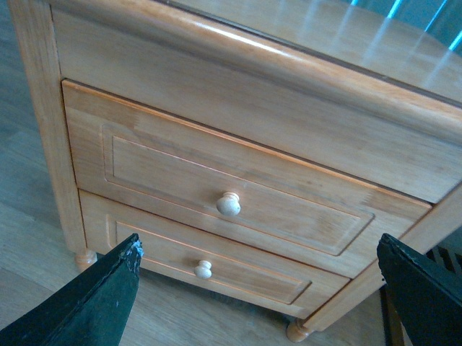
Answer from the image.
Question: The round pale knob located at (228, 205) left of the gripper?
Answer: yep

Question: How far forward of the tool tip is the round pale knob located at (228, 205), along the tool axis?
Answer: roughly 16.4 centimetres

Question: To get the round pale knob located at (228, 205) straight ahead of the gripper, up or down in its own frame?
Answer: down

